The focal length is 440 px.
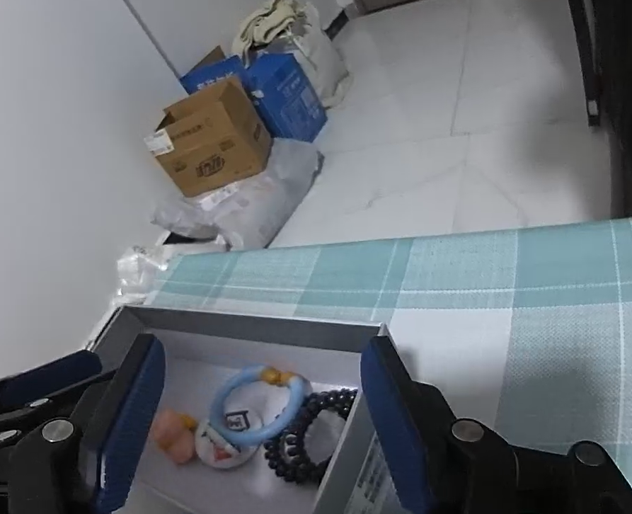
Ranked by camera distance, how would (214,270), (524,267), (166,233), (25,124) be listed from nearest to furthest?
1. (524,267)
2. (214,270)
3. (25,124)
4. (166,233)

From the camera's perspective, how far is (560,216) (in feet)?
2.459

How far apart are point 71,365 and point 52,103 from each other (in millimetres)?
966

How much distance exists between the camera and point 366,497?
158 millimetres

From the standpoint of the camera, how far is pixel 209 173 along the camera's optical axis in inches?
43.52

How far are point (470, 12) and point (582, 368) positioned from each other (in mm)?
1916

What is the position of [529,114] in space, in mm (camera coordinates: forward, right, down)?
(994, 563, -356)

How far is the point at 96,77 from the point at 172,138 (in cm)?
28.4

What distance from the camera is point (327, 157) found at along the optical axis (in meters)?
1.268

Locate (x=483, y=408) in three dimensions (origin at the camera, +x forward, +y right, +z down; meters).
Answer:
(0.187, 0.080, 0.071)

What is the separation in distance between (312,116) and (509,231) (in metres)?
1.192

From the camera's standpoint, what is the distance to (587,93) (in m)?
0.784

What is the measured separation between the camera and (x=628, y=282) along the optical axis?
186 mm

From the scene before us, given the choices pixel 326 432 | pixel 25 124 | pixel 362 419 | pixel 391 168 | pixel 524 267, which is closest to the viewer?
pixel 362 419

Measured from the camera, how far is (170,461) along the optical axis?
0.756ft

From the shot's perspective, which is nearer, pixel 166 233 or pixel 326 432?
pixel 326 432

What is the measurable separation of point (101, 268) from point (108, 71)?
0.540 meters

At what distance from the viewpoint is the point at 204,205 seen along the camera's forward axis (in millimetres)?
1106

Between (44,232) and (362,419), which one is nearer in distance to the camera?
(362,419)

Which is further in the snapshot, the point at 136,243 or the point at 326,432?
the point at 136,243

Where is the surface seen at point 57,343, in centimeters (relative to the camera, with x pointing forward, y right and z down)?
(91.9, -62.3, 22.1)

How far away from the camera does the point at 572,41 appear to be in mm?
1133

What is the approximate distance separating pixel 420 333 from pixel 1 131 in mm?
999
